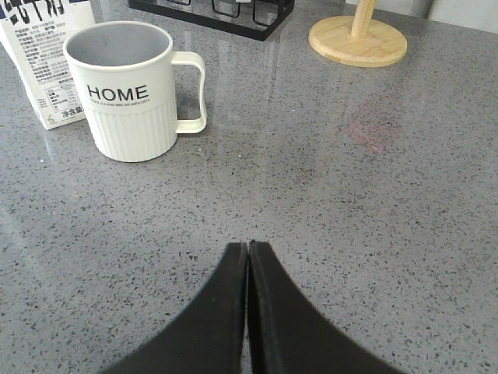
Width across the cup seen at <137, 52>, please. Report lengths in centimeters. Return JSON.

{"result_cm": 10.4}

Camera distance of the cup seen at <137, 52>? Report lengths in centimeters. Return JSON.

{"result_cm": 34.9}

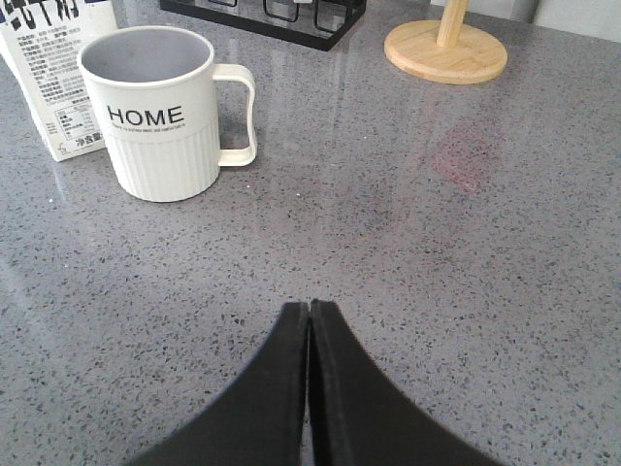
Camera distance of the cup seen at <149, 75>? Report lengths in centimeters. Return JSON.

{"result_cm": 35.1}

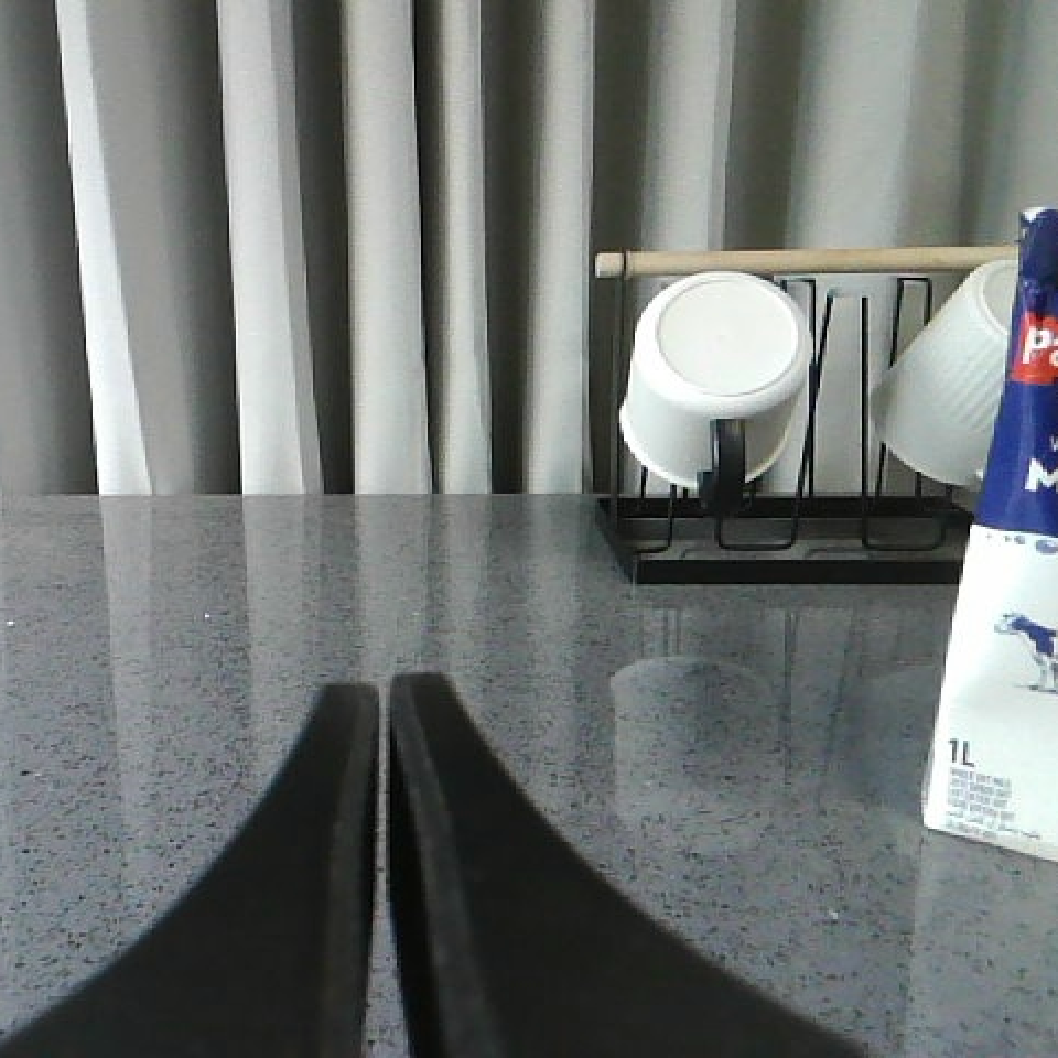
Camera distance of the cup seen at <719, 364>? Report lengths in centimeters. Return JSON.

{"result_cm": 54.5}

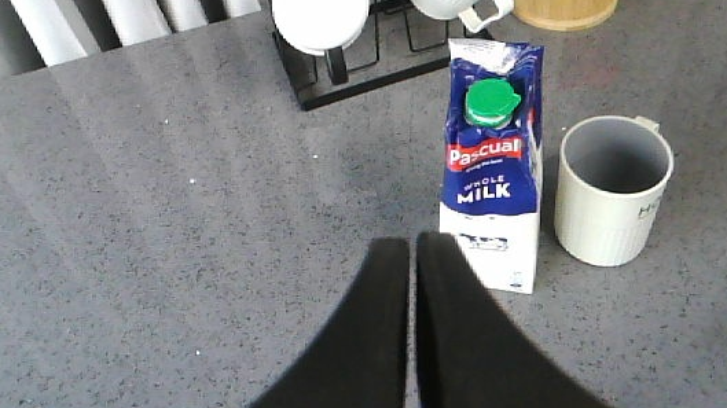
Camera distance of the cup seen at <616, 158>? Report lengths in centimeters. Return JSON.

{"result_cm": 55.9}

